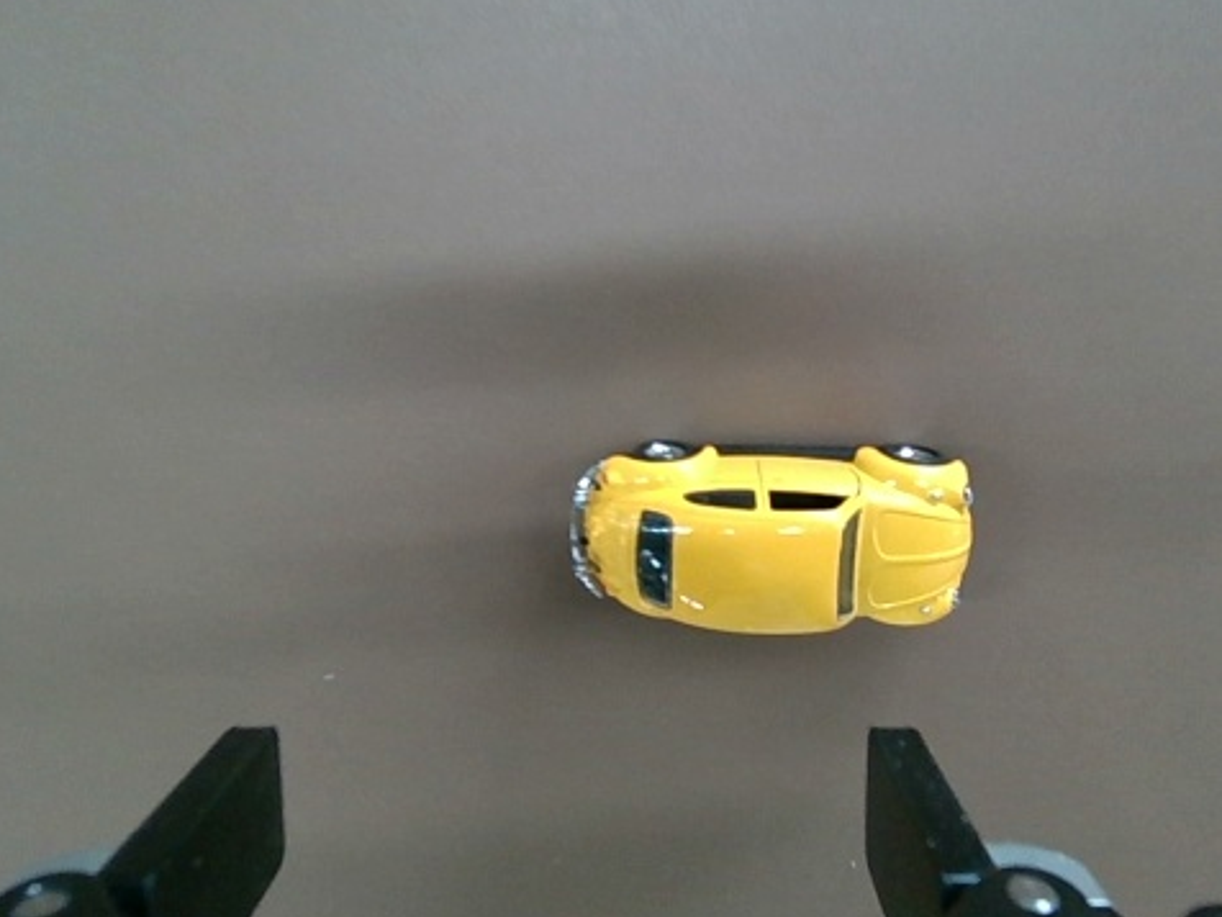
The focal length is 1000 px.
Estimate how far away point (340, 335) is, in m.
0.277
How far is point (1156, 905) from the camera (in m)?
0.314
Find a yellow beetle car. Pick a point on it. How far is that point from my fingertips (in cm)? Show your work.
Where the fingertips would meet: at (576, 744), depth ≈ 16.4 cm
Yellow beetle car: at (720, 538), depth ≈ 25.3 cm
Forward = object depth - fingertip depth = 25.3 - 16.4 = 8.9 cm
Right of the fingertips ≈ 3.1 cm
Down from the fingertips ≈ -1.9 cm
Total distance = √(forward² + right² + down²) = √(8.9² + 3.1² + (-1.9)²) = 9.6 cm
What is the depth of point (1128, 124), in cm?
25.6
